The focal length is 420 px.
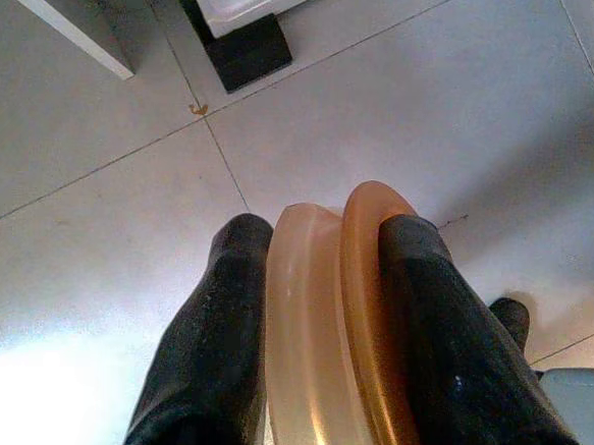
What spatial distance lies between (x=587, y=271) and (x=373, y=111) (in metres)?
0.402

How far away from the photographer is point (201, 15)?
493mm

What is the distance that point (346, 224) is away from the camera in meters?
0.091

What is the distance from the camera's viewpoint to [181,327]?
2.55 inches

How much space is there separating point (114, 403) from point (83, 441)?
77mm

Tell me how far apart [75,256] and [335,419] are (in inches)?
25.77

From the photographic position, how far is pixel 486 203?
622mm

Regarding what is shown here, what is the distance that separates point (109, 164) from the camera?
2.029 ft

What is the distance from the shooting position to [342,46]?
0.613 meters

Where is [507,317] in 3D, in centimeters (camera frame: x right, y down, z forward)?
(30.7, 13.8, 60.9)

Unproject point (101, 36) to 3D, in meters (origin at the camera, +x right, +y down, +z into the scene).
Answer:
(-0.258, -0.245, 0.538)

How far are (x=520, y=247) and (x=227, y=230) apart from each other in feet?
2.088

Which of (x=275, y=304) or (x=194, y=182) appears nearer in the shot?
(x=275, y=304)

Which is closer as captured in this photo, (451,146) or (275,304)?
(275,304)

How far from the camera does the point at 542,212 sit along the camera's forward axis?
62.4 cm

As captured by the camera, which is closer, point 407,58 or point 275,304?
point 275,304

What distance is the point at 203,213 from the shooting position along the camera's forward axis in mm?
616
